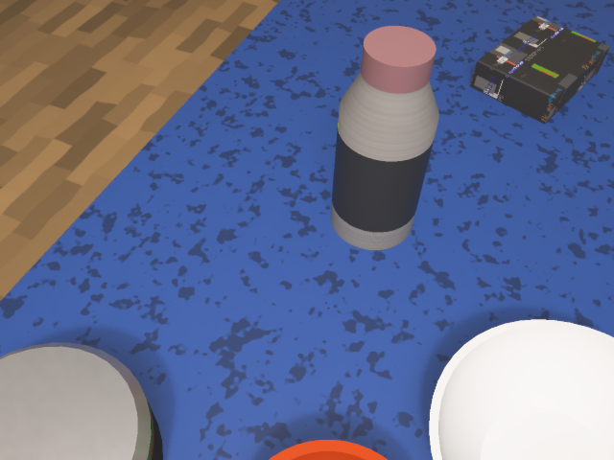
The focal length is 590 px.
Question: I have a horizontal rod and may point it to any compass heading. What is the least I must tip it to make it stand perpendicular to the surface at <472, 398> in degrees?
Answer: 41

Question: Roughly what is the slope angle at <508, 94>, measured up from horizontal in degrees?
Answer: 90

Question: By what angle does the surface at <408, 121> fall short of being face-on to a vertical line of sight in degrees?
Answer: 66

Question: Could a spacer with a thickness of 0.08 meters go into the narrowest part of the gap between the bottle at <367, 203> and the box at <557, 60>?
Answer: yes

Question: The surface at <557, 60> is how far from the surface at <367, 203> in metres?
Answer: 0.20

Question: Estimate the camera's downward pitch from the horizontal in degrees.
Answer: 50

